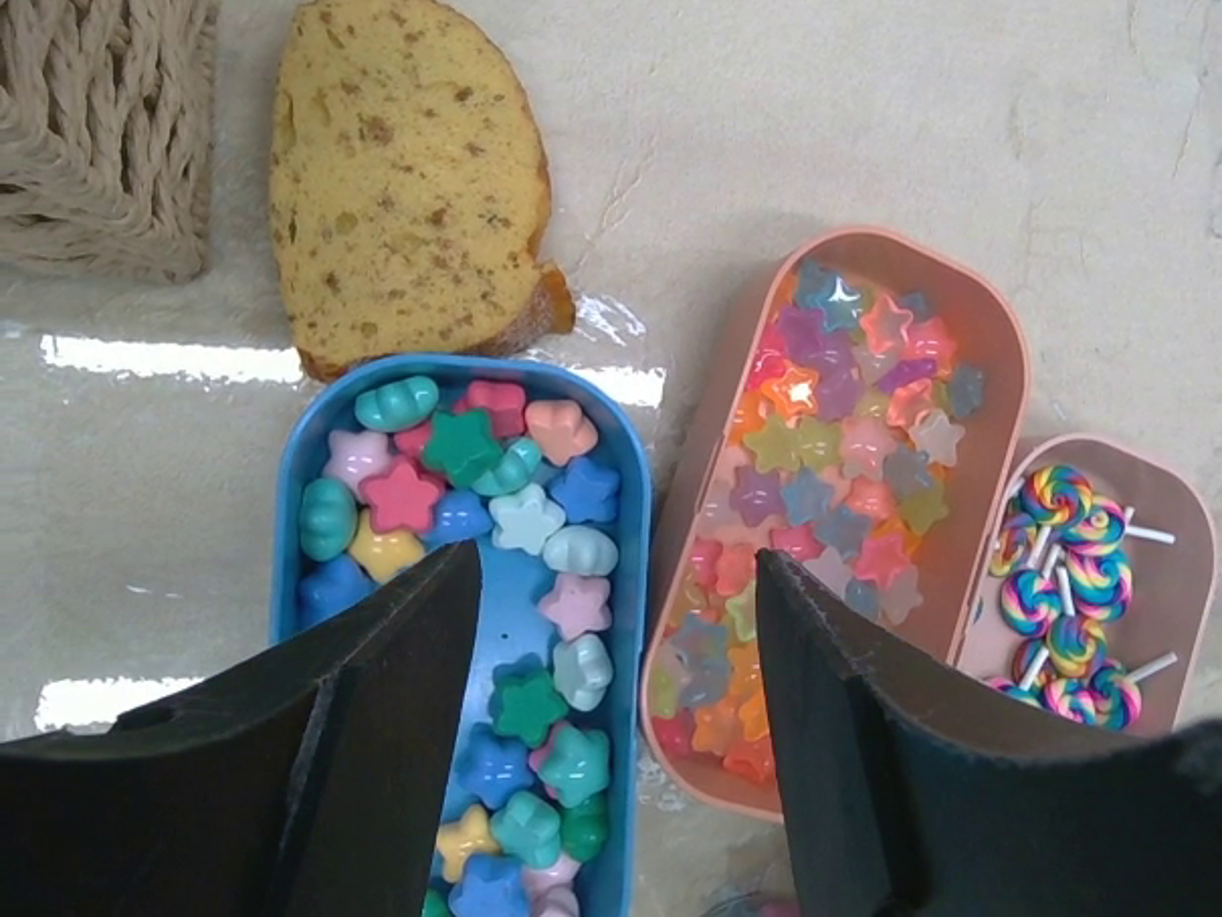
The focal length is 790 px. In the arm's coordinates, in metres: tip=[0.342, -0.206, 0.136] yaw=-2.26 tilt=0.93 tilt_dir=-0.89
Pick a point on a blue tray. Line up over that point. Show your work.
Blue tray: at (495, 655)
Where the gripper would land: (547, 535)
Offset right in the picture ≈ -0.014 m
Offset up in the picture ≈ -0.040 m
Picture right, in the arm's axes = (cos(yaw), sin(yaw)) = (cos(-2.26), sin(-2.26)) = (-0.636, -0.772)
Picture up, in the arm's axes = (-sin(yaw), cos(yaw)) = (0.772, -0.636)
Move = offset right × picture right + offset up × picture up = -0.014 × (-0.636, -0.772) + (-0.040) × (0.772, -0.636) = (-0.022, 0.036) m
New position = tip + move = (0.342, -0.206) + (-0.022, 0.036) = (0.320, -0.170) m
Length of the move = √((-0.022)² + 0.036²) = 0.042 m
Lined up to begin with (within 0.02 m)? 0.042 ≥ 0.02, so no
